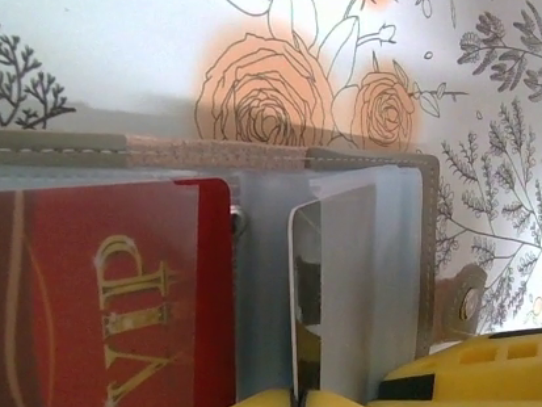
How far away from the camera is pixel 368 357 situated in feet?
0.44

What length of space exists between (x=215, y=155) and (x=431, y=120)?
8.1 centimetres

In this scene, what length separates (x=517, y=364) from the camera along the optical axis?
0.13m

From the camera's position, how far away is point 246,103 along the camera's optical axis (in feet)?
0.37

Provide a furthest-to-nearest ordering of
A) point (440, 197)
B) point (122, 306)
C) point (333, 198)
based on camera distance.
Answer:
point (440, 197)
point (333, 198)
point (122, 306)

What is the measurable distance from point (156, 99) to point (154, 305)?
39mm

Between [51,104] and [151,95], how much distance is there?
1.8 centimetres

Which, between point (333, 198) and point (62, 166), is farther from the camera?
point (333, 198)

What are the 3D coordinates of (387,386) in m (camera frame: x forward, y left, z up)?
(0.139, -0.033, -0.051)

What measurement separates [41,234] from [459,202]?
13.9 centimetres

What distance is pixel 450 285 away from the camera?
0.17 meters

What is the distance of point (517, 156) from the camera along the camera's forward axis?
0.651 feet

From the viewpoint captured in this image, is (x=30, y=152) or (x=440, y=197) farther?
(x=440, y=197)

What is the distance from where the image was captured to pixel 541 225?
0.718 ft

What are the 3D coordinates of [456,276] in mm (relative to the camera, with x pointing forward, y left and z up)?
(175, -65, -25)

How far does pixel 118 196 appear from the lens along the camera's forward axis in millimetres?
81

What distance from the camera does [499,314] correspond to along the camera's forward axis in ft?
0.66

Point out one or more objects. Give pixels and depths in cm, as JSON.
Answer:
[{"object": "floral tabletop", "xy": [520, 72], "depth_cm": 19.4}, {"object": "red vip card", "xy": [49, 349], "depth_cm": 7.7}, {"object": "card holder", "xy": [127, 151], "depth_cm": 9.5}, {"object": "silver card", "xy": [343, 296], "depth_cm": 11.5}]
